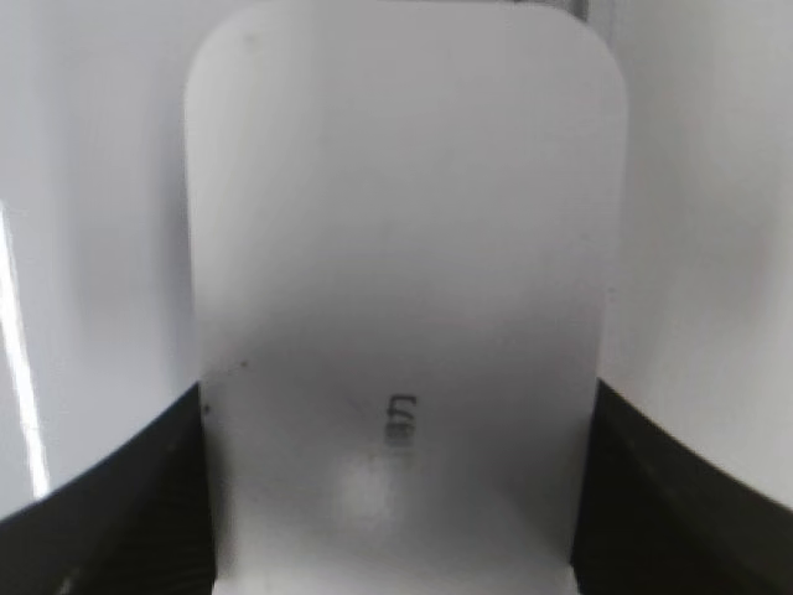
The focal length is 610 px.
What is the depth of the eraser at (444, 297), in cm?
9.0
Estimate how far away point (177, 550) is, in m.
0.083
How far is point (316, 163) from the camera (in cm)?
8.4
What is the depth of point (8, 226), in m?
0.132
